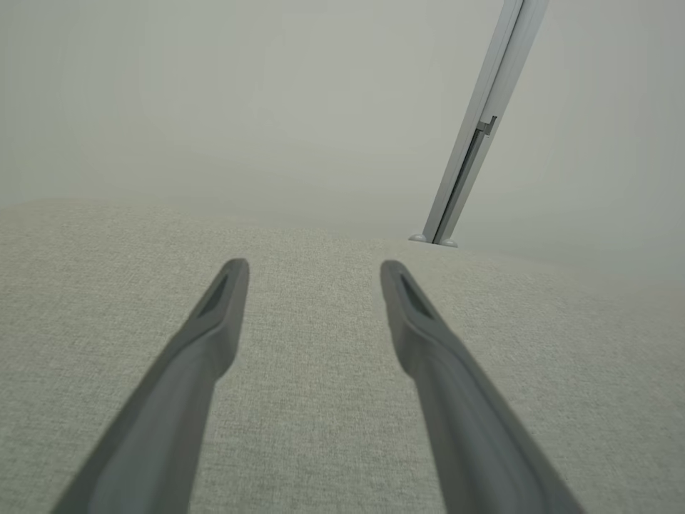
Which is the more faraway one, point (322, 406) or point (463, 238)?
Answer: point (463, 238)
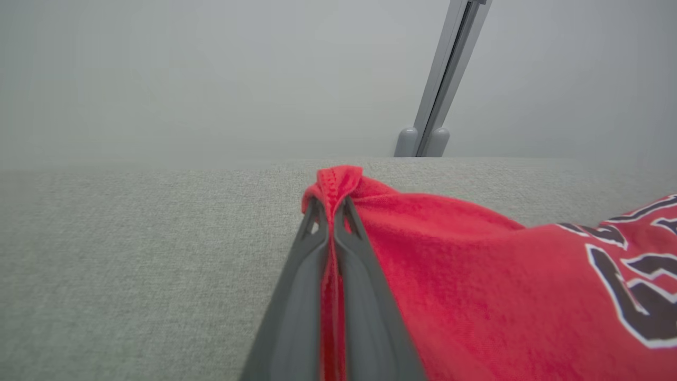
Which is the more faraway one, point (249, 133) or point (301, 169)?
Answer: point (249, 133)
